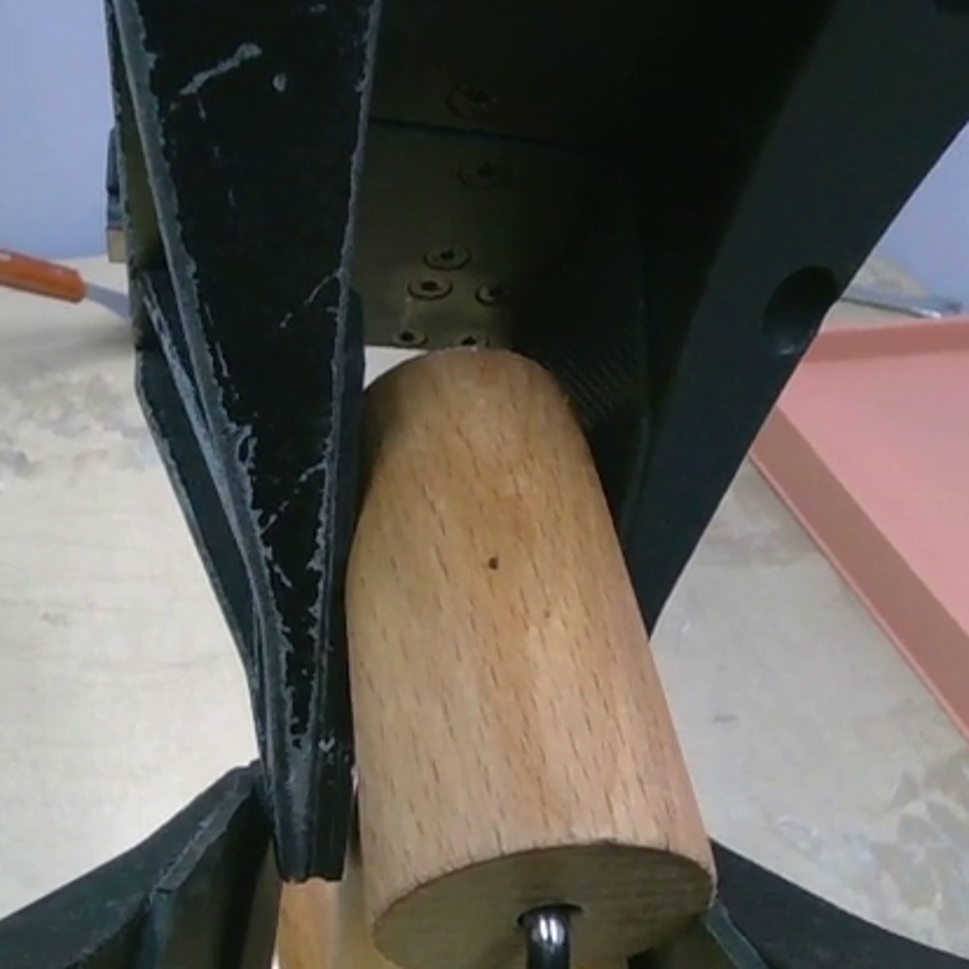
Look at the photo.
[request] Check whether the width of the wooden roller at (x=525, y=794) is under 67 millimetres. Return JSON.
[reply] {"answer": true}
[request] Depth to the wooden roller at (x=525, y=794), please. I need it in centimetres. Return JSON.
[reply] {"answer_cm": 8.0}
